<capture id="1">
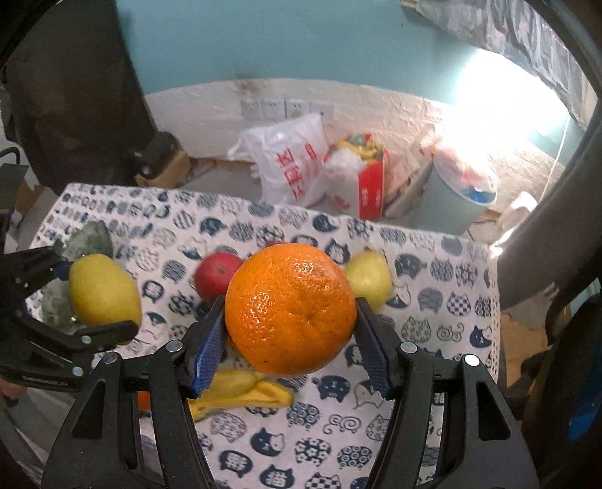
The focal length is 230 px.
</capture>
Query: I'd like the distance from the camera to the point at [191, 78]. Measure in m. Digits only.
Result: 0.657
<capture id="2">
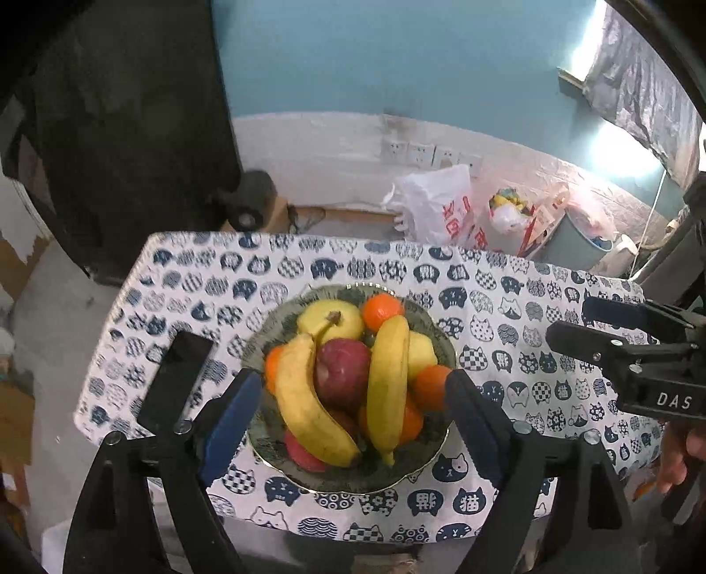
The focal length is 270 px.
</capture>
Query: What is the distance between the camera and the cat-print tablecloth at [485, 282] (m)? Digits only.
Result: 0.380
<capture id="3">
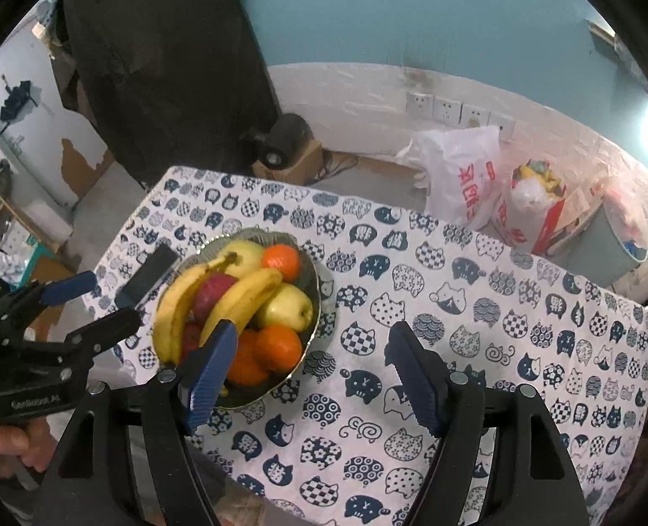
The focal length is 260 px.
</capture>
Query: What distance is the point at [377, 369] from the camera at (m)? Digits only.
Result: 0.257
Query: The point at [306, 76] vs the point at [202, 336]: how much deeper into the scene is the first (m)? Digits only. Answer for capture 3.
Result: 0.494
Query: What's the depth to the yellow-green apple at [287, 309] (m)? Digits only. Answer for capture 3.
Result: 0.266
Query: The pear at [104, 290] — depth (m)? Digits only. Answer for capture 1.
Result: 0.125
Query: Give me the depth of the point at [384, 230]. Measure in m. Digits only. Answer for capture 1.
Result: 0.314
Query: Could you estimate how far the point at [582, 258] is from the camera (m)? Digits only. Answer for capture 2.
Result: 0.684
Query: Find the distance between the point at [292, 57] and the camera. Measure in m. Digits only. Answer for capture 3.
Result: 0.665
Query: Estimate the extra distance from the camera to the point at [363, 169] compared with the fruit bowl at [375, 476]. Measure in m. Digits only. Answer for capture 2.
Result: 0.614
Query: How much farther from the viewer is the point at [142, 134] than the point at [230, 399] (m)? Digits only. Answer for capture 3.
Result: 0.305
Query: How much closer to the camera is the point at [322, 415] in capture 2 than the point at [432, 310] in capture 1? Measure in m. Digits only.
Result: 0.068
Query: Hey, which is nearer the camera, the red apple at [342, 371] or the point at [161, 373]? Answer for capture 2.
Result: red apple at [342, 371]
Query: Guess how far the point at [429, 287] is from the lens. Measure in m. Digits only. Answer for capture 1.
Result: 0.278
